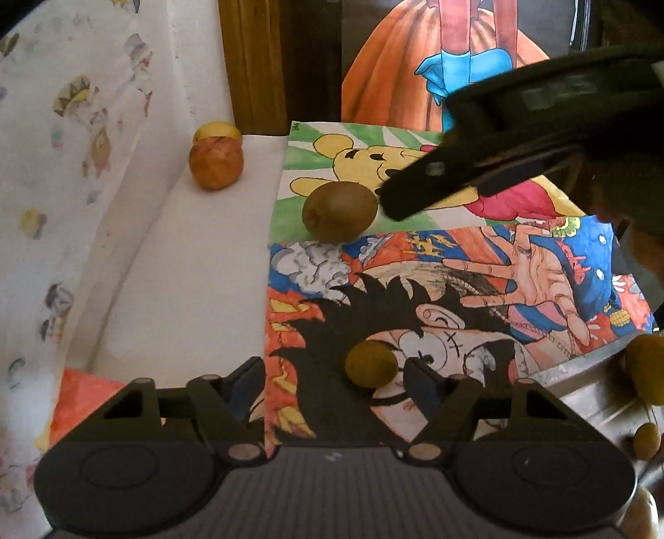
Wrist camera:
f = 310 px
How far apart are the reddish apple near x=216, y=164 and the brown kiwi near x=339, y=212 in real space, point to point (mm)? 163 millimeters
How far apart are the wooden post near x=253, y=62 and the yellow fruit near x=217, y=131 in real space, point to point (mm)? 113 millimeters
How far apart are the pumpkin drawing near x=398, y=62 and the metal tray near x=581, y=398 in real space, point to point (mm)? 643 millimeters
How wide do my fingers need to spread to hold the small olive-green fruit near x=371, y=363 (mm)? 29 millimeters
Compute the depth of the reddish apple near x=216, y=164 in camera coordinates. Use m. 0.291 meters
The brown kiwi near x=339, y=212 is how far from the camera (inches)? 8.8 inches
